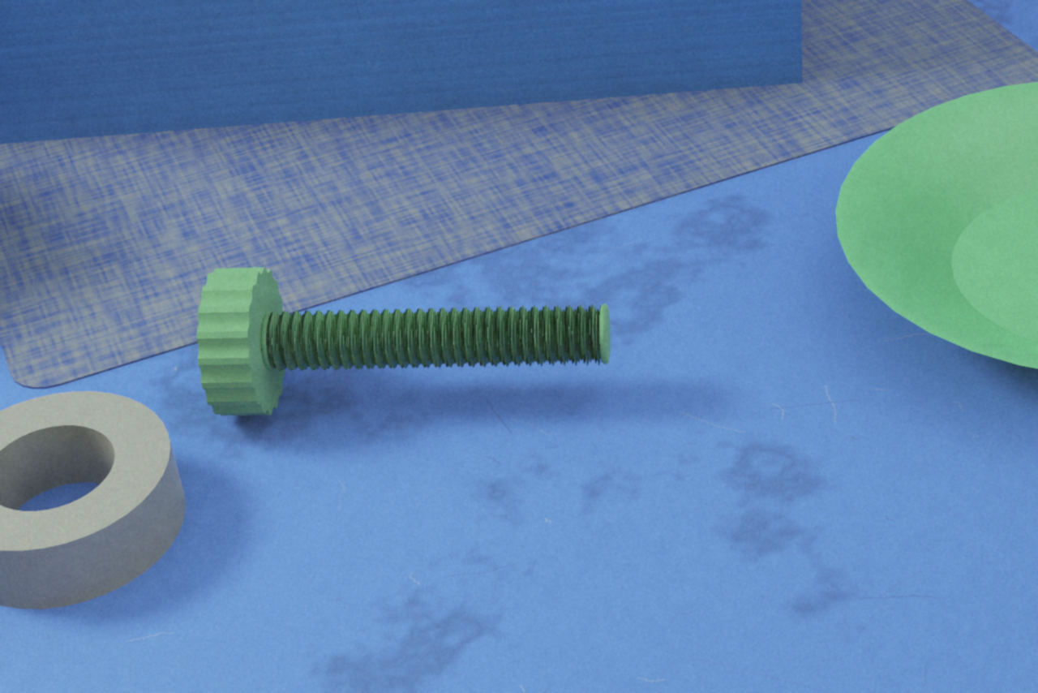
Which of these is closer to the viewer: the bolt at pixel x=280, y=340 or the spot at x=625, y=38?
the bolt at pixel x=280, y=340
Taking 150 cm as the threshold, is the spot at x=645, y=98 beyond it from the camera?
no
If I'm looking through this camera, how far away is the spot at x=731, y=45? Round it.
approx. 62 cm
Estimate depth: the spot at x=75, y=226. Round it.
approx. 61 cm
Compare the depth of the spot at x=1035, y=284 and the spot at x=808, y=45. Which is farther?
the spot at x=808, y=45
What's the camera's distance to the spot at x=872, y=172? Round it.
approx. 55 cm
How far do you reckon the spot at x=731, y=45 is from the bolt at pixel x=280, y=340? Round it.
approx. 19 cm
